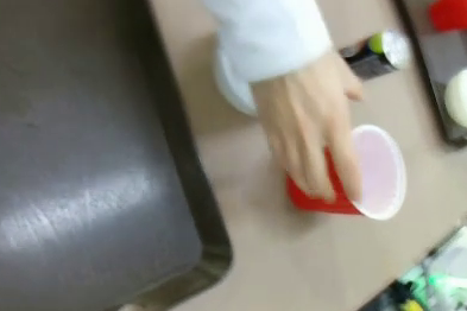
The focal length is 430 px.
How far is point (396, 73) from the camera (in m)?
0.676
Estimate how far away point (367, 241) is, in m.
0.570
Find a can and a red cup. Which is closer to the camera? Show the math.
Can: pixel (382, 55), depth ≈ 46.7 cm
Red cup: pixel (466, 7), depth ≈ 70.9 cm
Compare the depths: 46.7 < 70.9
Closer: can
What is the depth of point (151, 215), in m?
0.388
